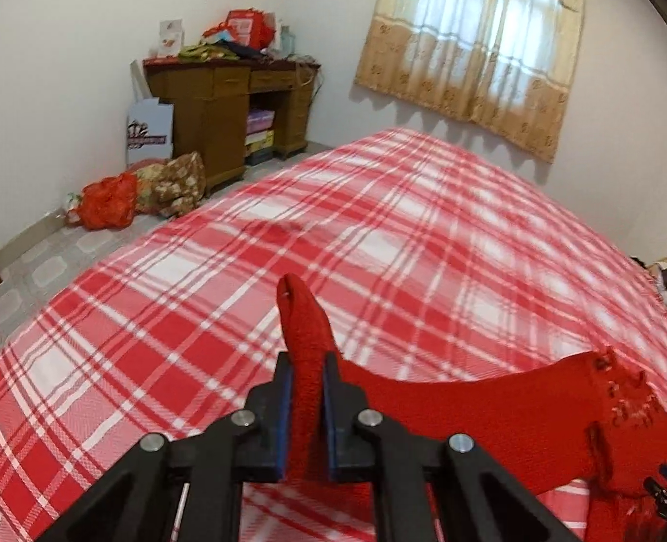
The range from the camera to the white box at pixel 150,131 is 132.8 centimeters.
Of the pair the brown wooden desk at pixel 223,115 and point 465,407, the one farther out is the brown wooden desk at pixel 223,115.
The estimated depth of point 248,32 from the camera is 146.8 centimeters.
The image puts the red-and-white plaid bedspread at pixel 169,342 at a depth of 21.0 centimeters.
The distance between the lens and the pinched cuff at pixel 303,322 is 12.7 centimeters.
From where the picture was taken, point 439,51 is about 150.9 centimeters away.
Taking depth into account, the brown wooden desk at pixel 223,115 and the white box at pixel 150,131 are 45.6 centimeters apart.
